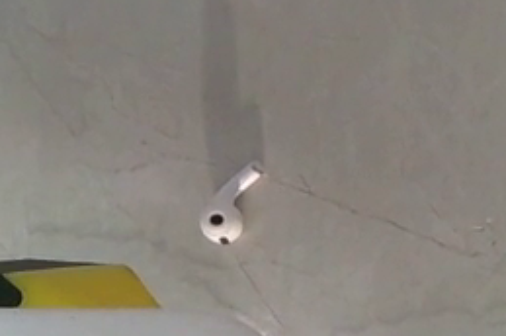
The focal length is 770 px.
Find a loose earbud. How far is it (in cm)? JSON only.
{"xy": [227, 212], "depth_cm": 26.9}
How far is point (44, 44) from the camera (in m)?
0.335
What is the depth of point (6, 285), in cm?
12.3
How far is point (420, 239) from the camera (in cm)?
24.8
